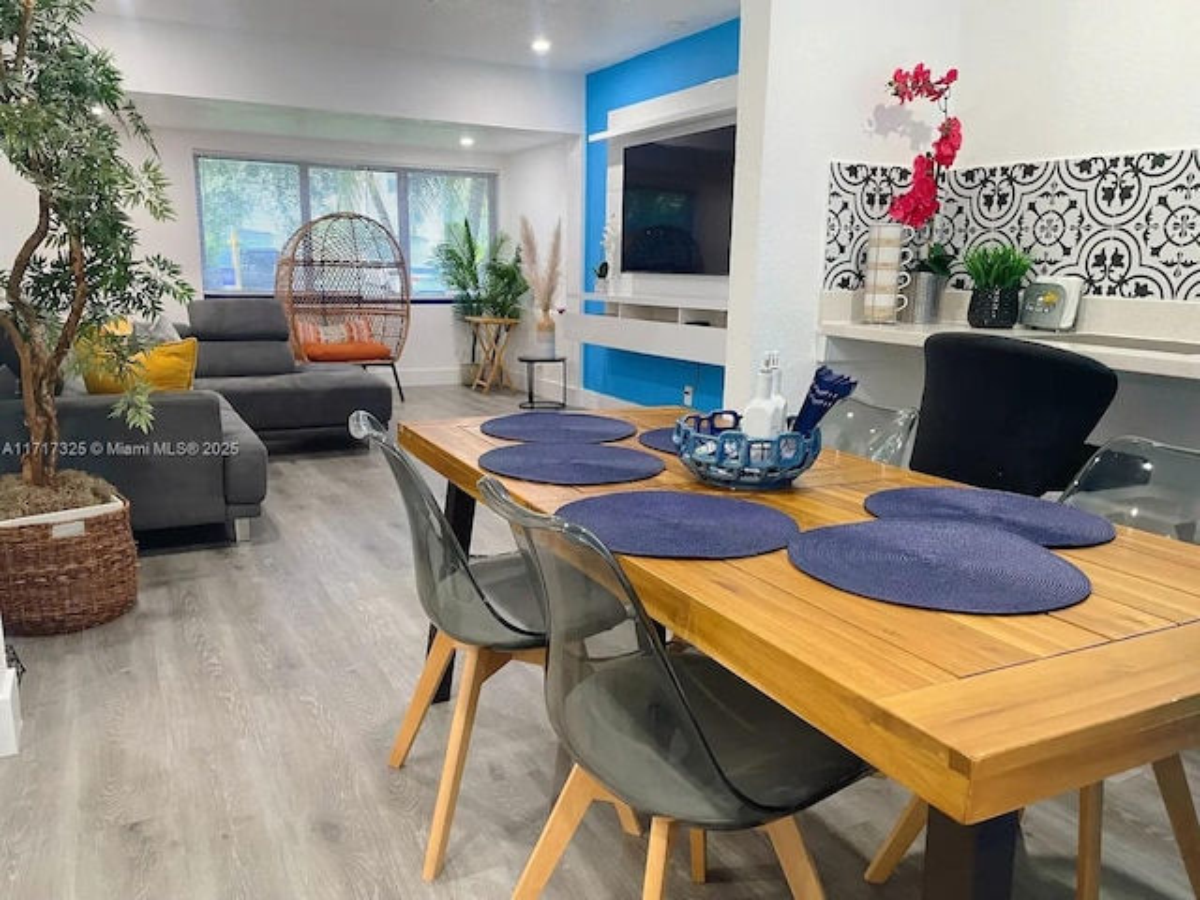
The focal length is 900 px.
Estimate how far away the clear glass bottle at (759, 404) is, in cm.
157.2
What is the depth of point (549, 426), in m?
2.031
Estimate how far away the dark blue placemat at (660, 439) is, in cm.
196.1
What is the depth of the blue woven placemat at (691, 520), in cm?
133.1
